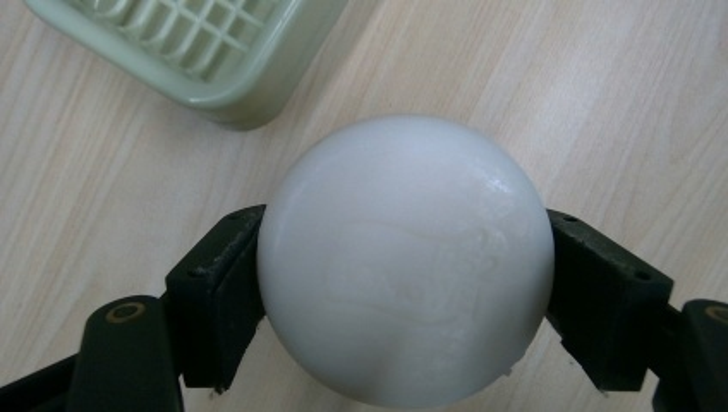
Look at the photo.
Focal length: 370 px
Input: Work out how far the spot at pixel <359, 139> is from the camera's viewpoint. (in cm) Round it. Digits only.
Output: 8
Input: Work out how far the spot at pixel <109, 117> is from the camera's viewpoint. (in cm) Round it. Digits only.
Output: 14
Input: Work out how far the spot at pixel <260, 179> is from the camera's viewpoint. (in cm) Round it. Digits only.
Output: 15
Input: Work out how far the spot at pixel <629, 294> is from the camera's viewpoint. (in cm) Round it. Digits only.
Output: 7
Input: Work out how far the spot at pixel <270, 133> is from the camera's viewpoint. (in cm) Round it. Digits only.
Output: 14
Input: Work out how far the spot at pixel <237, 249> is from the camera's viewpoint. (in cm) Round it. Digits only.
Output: 8
